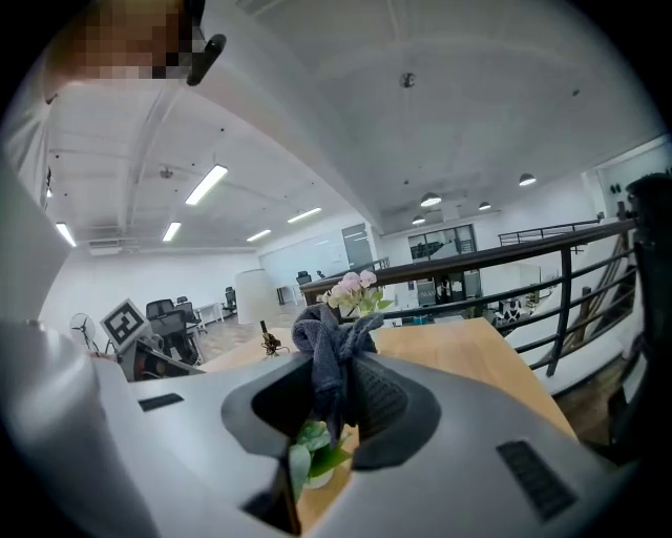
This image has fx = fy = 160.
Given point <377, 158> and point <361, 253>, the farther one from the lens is point <361, 253>.
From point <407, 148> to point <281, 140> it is 323 centimetres.
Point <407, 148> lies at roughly 282 centimetres from the camera.
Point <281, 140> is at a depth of 100 centimetres.
